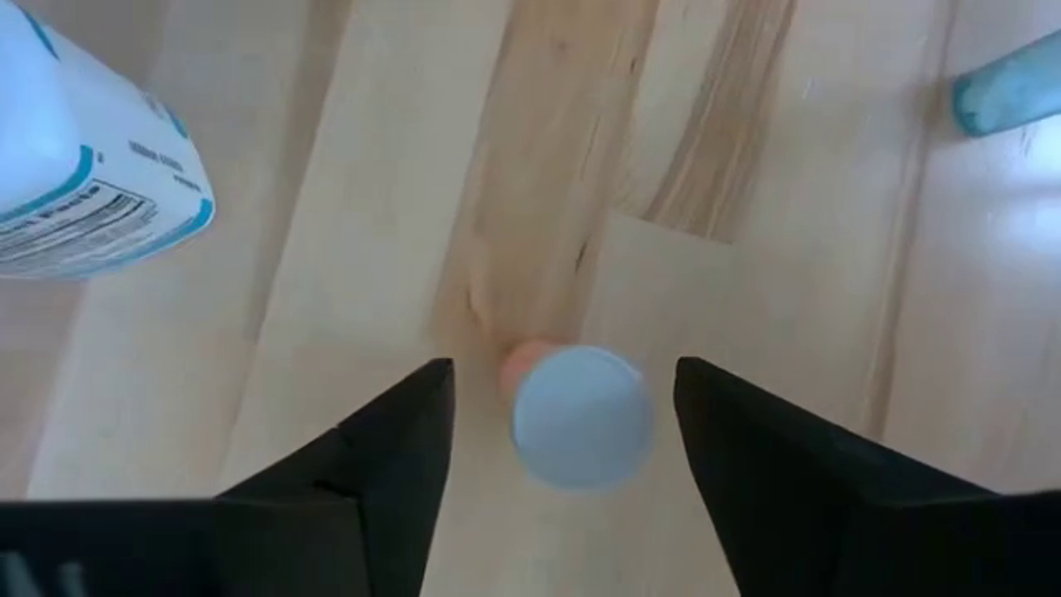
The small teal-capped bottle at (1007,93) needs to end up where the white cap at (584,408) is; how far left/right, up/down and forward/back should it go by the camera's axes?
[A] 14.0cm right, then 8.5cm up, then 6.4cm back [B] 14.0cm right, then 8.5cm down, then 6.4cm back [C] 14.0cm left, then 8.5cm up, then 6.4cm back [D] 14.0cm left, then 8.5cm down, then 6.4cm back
D
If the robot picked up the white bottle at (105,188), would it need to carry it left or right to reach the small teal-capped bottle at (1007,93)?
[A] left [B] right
B
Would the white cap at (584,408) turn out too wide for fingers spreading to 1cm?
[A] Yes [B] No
A
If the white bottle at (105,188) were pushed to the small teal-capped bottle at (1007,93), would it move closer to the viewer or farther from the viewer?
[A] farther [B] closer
A
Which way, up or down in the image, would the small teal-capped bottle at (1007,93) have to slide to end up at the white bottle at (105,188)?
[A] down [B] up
A
